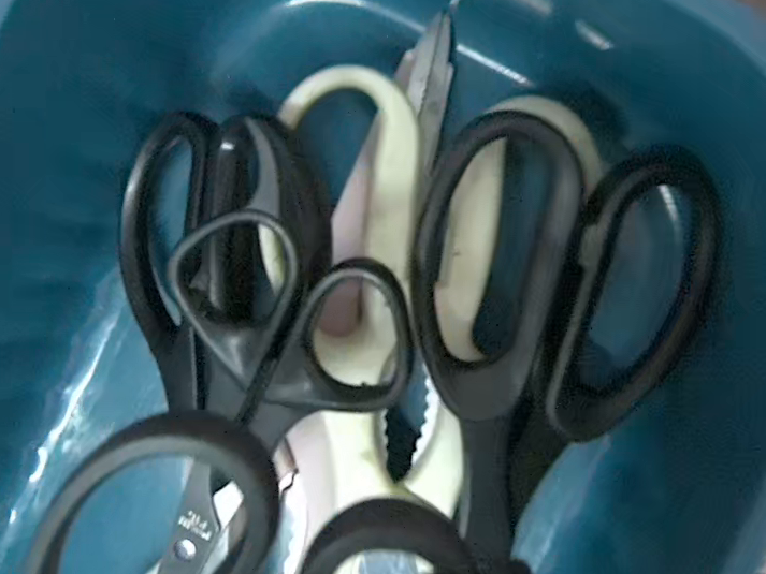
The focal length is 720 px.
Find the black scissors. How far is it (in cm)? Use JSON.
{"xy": [511, 387], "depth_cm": 16.0}
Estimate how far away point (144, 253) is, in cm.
18.4
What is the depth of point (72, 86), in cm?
15.6
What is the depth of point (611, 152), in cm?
17.9
